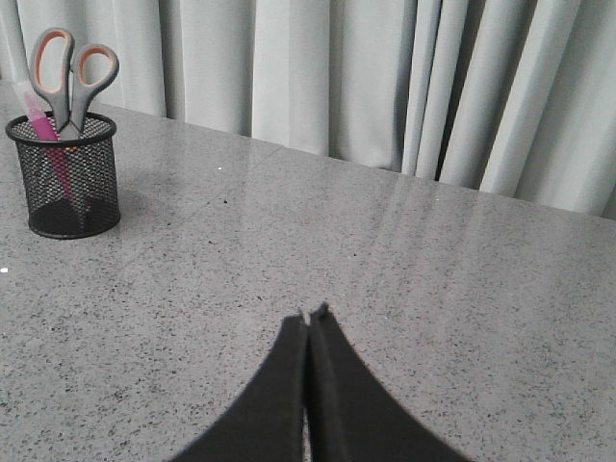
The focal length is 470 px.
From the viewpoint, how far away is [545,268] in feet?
1.647

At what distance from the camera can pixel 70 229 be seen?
445mm

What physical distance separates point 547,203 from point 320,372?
673mm

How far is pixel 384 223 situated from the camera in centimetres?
55.2

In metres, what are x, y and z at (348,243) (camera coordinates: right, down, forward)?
(0.039, 0.025, 0.499)

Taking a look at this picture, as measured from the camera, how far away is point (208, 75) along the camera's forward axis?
2.409 feet

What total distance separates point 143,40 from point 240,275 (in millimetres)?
493

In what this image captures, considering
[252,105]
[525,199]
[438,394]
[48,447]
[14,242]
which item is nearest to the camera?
[48,447]

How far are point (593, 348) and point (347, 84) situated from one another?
0.469m

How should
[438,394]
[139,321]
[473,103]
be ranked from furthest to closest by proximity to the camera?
[473,103] > [139,321] > [438,394]

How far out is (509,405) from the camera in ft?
1.083

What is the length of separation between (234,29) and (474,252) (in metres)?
0.474

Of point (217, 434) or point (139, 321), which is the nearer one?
point (217, 434)

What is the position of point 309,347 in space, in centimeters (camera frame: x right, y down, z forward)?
(0.0, 2.5, 9.4)

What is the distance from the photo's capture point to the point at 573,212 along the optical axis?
2.104 feet

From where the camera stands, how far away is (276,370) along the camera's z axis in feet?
0.280

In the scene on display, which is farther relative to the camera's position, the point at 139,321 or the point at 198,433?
the point at 139,321

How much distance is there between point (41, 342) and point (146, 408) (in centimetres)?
9.8

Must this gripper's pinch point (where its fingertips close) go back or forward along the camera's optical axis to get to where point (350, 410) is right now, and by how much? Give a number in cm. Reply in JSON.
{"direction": "back", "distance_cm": 4.5}

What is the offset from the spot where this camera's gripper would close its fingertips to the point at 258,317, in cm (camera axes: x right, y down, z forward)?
(-4.4, 4.6, 26.3)

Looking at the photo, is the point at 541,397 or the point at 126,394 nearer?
the point at 126,394

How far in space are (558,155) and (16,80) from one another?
897 millimetres

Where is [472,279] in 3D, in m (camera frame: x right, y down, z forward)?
(0.158, 0.058, 0.465)

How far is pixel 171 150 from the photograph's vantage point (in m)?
0.670

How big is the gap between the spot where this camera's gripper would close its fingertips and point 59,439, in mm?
228

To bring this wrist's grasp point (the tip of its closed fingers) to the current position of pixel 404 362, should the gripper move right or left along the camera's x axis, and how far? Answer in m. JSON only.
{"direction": "right", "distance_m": 0.069}

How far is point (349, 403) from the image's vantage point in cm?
7.4
